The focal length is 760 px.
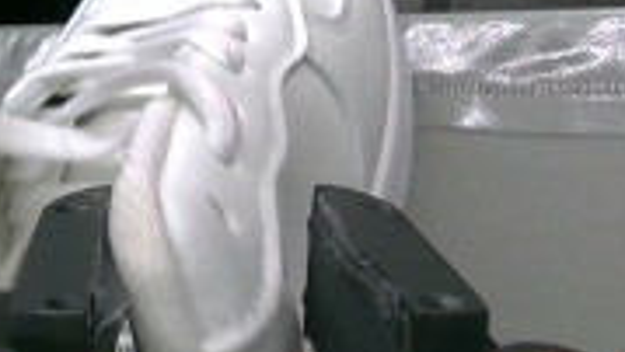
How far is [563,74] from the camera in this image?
226 millimetres

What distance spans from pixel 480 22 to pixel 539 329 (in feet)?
0.308

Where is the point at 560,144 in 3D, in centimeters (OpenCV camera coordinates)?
(6.3, -0.8, 21.8)

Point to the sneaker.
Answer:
[235,15]

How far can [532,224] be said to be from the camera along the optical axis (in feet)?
0.671

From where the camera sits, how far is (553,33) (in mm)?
231

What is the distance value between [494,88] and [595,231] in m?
0.050

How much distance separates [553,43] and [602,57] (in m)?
0.013

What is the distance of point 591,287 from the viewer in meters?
0.191

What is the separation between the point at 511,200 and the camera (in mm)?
210

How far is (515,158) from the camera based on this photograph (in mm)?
217

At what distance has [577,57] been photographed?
0.745ft

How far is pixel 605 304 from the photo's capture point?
188 millimetres

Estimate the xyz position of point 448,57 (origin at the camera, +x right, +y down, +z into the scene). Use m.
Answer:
(0.038, -0.034, 0.235)
